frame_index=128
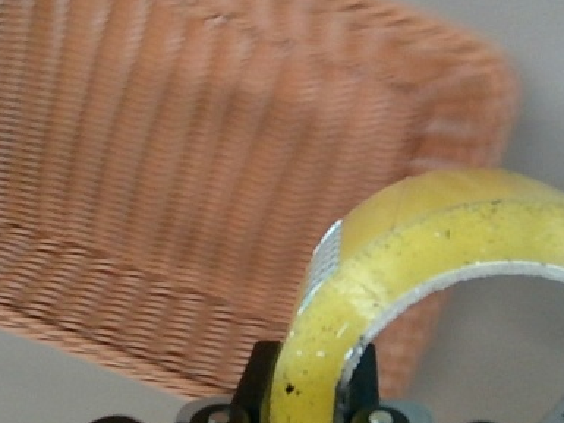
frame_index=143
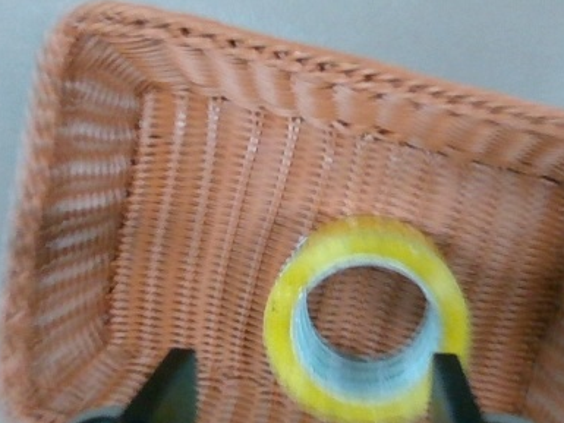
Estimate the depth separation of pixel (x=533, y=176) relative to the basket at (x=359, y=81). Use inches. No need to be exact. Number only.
2

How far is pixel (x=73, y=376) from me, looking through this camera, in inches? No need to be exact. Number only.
14

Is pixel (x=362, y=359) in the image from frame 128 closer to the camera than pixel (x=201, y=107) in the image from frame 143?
yes

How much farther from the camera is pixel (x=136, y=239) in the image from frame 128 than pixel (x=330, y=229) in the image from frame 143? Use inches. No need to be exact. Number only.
2

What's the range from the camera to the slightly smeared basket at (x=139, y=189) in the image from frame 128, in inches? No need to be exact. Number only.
15

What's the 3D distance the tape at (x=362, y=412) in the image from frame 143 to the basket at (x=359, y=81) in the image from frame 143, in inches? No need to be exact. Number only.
7

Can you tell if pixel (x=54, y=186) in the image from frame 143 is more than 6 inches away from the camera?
yes

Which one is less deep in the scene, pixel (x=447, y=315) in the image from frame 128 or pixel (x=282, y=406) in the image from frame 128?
pixel (x=282, y=406) in the image from frame 128

